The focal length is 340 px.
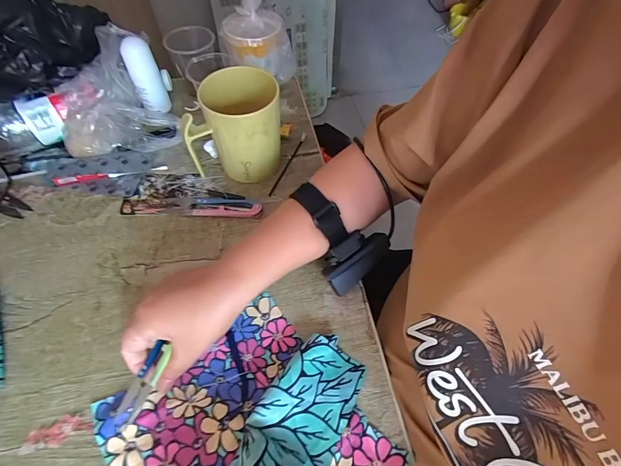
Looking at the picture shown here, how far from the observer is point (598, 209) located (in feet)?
0.494

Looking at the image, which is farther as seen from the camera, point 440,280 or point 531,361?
point 440,280

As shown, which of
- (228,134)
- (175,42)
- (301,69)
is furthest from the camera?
(301,69)

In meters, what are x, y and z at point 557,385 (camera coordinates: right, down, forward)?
(0.127, 0.078, 0.177)

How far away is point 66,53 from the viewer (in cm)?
42.4

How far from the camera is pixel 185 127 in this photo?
13.88 inches

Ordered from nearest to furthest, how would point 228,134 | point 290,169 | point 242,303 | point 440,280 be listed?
point 440,280
point 242,303
point 228,134
point 290,169

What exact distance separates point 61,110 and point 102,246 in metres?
0.189

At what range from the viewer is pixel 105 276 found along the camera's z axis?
0.358m

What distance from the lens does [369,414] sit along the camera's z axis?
0.966 feet

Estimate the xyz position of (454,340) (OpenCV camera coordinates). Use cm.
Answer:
(8.7, 6.5, 20.7)

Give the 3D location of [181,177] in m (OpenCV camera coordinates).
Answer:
(-0.162, -0.069, 0.431)

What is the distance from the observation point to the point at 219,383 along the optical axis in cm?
30.4

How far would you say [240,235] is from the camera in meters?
0.386

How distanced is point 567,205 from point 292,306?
0.247 meters

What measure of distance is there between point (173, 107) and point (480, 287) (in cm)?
48.3

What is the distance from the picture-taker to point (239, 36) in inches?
16.93

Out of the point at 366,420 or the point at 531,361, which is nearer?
the point at 531,361

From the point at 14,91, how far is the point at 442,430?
527 mm

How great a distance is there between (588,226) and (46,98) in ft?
1.778

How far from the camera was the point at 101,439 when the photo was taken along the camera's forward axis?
0.913ft

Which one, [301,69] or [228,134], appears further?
[301,69]

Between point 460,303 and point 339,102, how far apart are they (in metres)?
1.522
